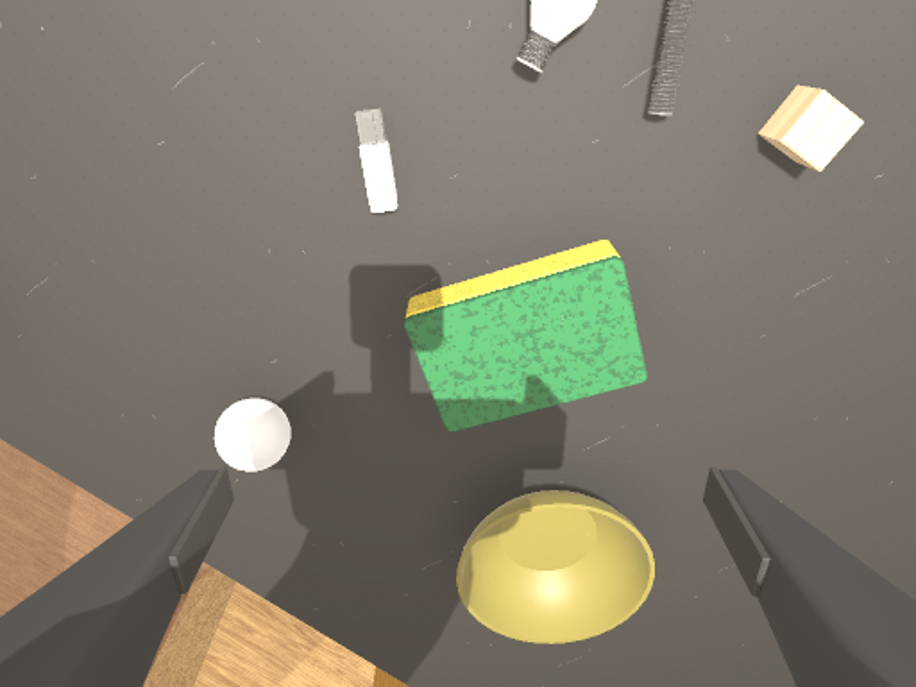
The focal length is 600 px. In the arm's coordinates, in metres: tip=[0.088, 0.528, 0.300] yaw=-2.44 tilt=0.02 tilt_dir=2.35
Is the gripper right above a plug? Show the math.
Plug: at (376, 161)
Where the gripper would land: (465, 181)
Gap right in the picture ~ -0.044 m
Gap up in the picture ~ 0.012 m
Picture right, in the arm's axes = (cos(yaw), sin(yaw)) = (cos(-2.44), sin(-2.44)) = (-0.764, -0.645)
Picture up, in the arm's axes = (-sin(yaw), cos(yaw)) = (0.645, -0.764)
Move = gap right * picture right + gap up * picture up = -0.044 * (-0.764, -0.645) + 0.012 * (0.645, -0.764) = (0.041, 0.019) m
Goal = tip + move = (0.088, 0.528) + (0.041, 0.019) = (0.129, 0.547) m
Length of the move = sqrt(0.041**2 + 0.019**2) = 0.045 m
Lined up (within 0.02 m)? 0.045 >= 0.02, so no
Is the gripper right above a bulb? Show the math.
Bulb: at (551, 25)
Where the gripper would land: (465, 181)
Gap right in the picture ~ 0.036 m
Gap up in the picture ~ 0.070 m
Picture right, in the arm's axes = (cos(yaw), sin(yaw)) = (cos(-2.44), sin(-2.44)) = (-0.764, -0.645)
Picture up, in the arm's axes = (-sin(yaw), cos(yaw)) = (0.645, -0.764)
Move = gap right * picture right + gap up * picture up = 0.036 * (-0.764, -0.645) + 0.070 * (0.645, -0.764) = (0.018, -0.077) m
Goal = tip + move = (0.088, 0.528) + (0.018, -0.077) = (0.106, 0.451) m
Length of the move = sqrt(0.018**2 + (-0.077)**2) = 0.079 m
Lined up (within 0.02 m)? 0.079 >= 0.02, so no
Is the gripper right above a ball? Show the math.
Ball: at (253, 435)
Where the gripper would land: (465, 181)
Gap right in the picture ~ -0.119 m
Gap up in the picture ~ -0.131 m
Picture right, in the arm's axes = (cos(yaw), sin(yaw)) = (cos(-2.44), sin(-2.44)) = (-0.764, -0.645)
Picture up, in the arm's axes = (-sin(yaw), cos(yaw)) = (0.645, -0.764)
Move = gap right * picture right + gap up * picture up = -0.119 * (-0.764, -0.645) + (-0.131) * (0.645, -0.764) = (0.006, 0.177) m
Goal = tip + move = (0.088, 0.528) + (0.006, 0.177) = (0.094, 0.705) m
Length of the move = sqrt(0.006**2 + 0.177**2) = 0.177 m
Lined up (within 0.02 m)? 0.177 >= 0.02, so no
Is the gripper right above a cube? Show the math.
Cube: at (811, 127)
Where the gripper would land: (465, 181)
Gap right in the picture ~ 0.154 m
Gap up in the picture ~ 0.029 m
Picture right, in the arm's axes = (cos(yaw), sin(yaw)) = (cos(-2.44), sin(-2.44)) = (-0.764, -0.645)
Picture up, in the arm's axes = (-sin(yaw), cos(yaw)) = (0.645, -0.764)
Move = gap right * picture right + gap up * picture up = 0.154 * (-0.764, -0.645) + 0.029 * (0.645, -0.764) = (-0.099, -0.121) m
Goal = tip + move = (0.088, 0.528) + (-0.099, -0.121) = (-0.011, 0.407) m
Length of the move = sqrt((-0.099)**2 + (-0.121)**2) = 0.156 m
Lined up (within 0.02 m)? 0.156 >= 0.02, so no
